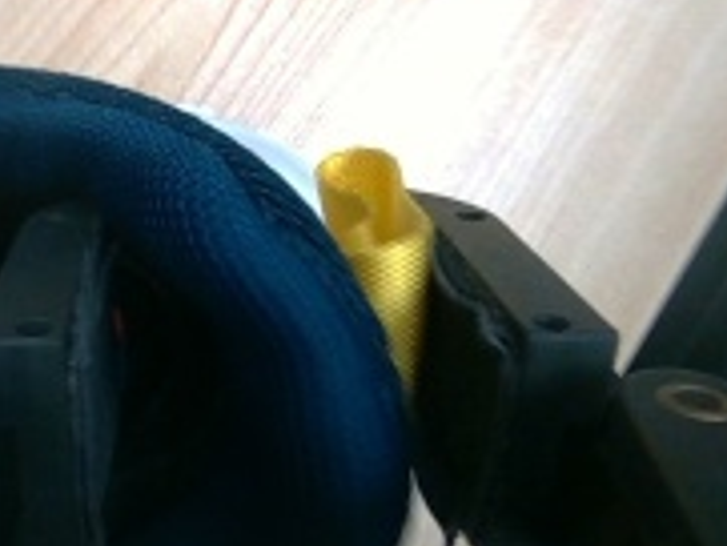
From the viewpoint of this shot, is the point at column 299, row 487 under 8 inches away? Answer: Yes.
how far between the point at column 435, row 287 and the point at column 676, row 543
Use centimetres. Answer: Close to 3.9 centimetres.
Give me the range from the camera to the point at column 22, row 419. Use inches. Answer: Around 2.9 inches.
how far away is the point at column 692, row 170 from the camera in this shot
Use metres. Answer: It's 0.213 metres away.
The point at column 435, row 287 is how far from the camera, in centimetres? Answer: It's about 9.8 centimetres away.
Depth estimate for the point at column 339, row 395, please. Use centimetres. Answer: 8.7 centimetres, roughly.
